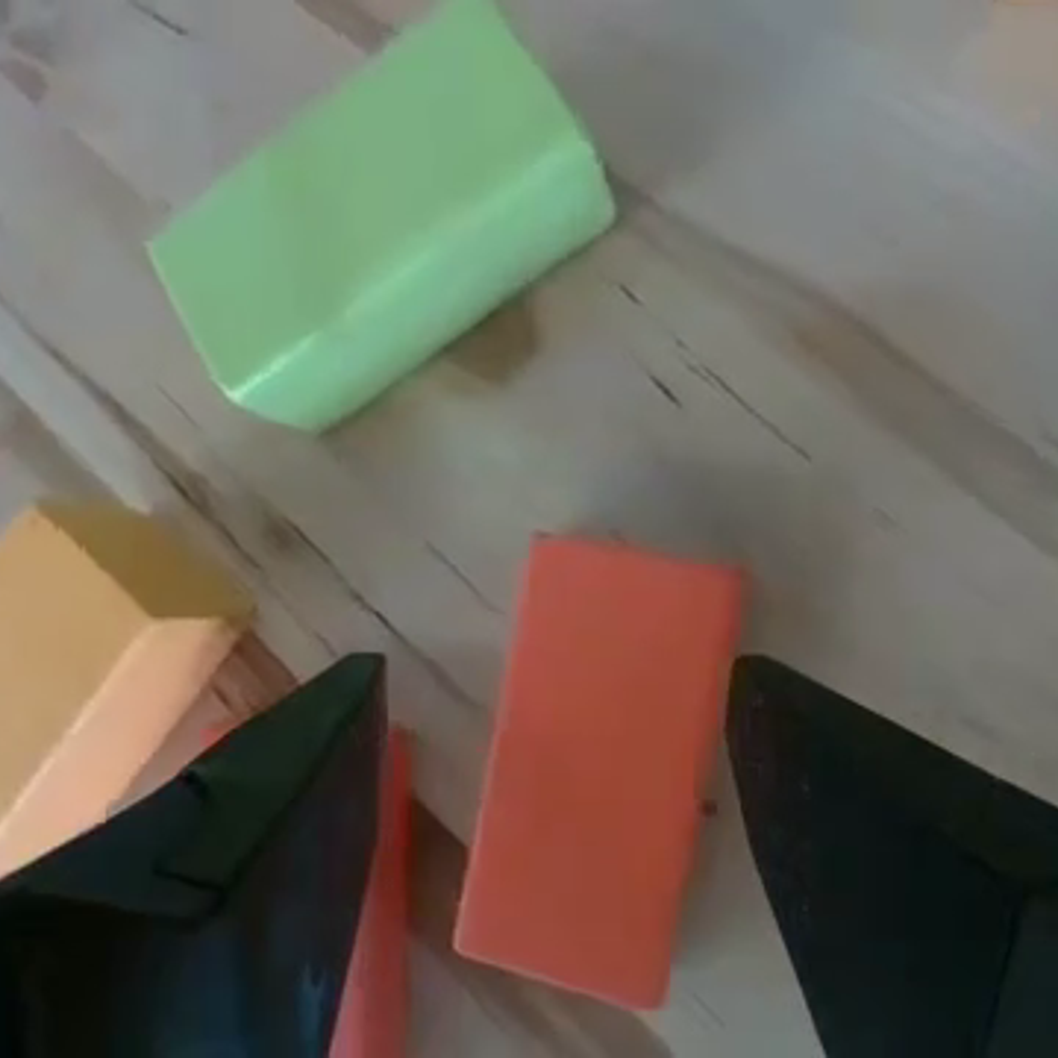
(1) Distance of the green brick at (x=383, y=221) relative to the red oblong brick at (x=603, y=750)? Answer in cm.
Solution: Around 7.6 centimetres, point to point.
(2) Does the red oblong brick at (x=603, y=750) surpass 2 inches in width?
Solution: no
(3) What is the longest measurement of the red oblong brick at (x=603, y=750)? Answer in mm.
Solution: That's around 58 millimetres.
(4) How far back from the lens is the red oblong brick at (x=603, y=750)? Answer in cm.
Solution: Looks like 12.5 centimetres.
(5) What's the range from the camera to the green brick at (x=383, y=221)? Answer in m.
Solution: That's 0.126 metres.
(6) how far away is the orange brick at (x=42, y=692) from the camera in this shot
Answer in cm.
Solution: Close to 13.9 centimetres.
